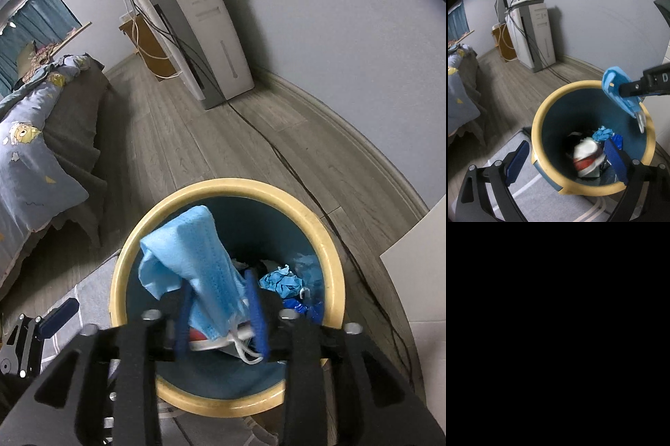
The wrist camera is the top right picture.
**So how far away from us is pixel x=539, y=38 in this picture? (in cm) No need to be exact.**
64cm.

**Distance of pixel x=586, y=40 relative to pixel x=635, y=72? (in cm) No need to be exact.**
36cm.

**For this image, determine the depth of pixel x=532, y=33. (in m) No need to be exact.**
0.58m.

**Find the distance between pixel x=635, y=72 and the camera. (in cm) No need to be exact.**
42cm.

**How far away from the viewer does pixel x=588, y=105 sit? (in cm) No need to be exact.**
31cm.

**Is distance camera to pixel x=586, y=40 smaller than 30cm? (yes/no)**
No.

